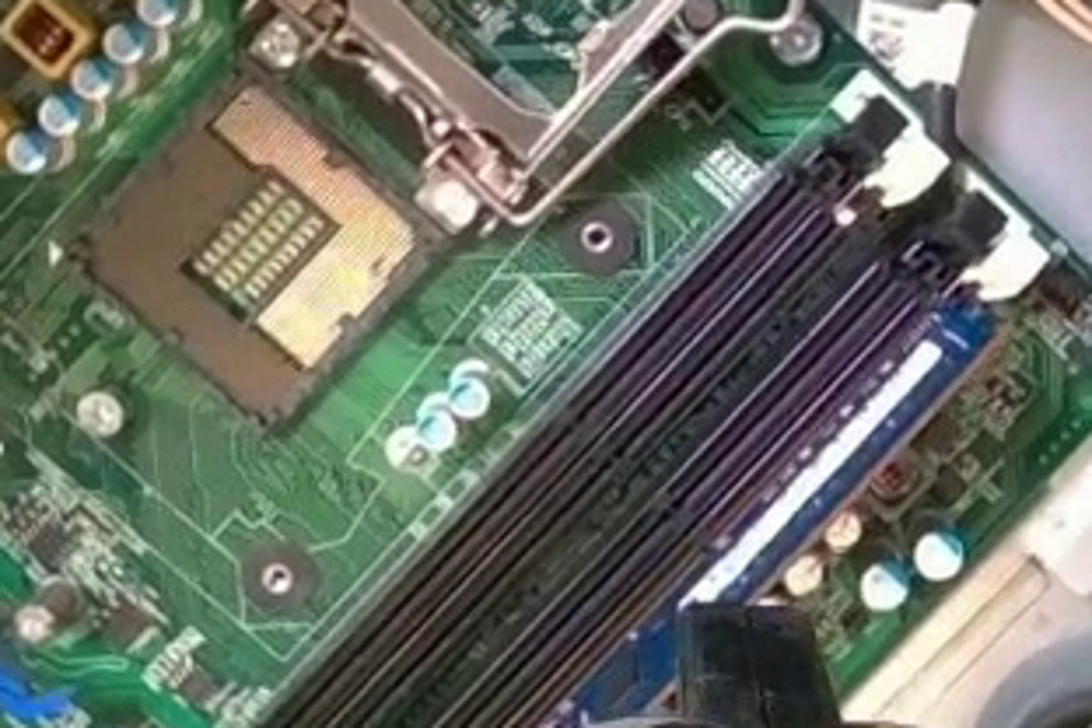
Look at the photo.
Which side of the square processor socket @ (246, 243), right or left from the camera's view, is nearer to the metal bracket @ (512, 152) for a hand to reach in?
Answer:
Right.
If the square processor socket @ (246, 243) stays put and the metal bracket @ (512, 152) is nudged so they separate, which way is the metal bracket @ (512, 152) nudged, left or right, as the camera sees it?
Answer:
Right.
